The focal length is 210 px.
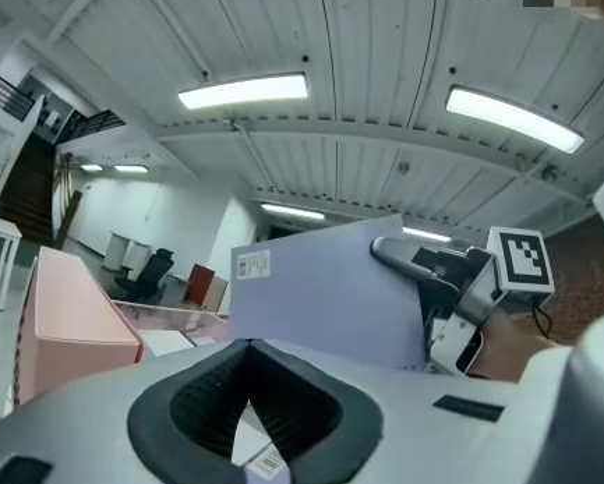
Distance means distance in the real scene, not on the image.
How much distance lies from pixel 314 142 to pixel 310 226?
251.1cm

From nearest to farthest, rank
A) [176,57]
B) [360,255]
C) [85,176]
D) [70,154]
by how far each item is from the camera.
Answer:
[360,255]
[176,57]
[70,154]
[85,176]

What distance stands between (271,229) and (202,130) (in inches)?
122.06

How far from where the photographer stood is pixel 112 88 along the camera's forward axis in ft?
5.245

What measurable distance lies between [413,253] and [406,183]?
10.373 feet

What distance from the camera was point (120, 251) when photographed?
9.981 feet

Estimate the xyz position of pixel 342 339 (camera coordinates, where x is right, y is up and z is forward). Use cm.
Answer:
(4.8, -10.7, 22.8)

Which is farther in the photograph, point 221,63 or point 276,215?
point 276,215

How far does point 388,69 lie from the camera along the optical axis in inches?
55.88

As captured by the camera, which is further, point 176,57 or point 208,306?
point 208,306

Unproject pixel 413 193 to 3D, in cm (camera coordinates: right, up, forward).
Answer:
(171.6, 71.9, 313.9)

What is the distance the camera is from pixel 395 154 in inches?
95.58

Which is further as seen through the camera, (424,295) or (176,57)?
(176,57)

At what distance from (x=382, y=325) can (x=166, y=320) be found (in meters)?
0.330

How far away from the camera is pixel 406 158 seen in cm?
244.8

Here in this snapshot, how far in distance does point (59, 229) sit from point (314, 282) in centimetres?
484.8

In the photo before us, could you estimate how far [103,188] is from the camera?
3.762m

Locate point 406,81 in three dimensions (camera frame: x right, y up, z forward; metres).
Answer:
(0.942, 1.300, 1.492)

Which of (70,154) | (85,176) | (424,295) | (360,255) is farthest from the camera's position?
(85,176)

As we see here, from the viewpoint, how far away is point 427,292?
0.713 ft

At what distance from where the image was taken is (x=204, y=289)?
303.0 cm

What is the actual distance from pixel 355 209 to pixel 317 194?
2.469 feet

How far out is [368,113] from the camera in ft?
6.357
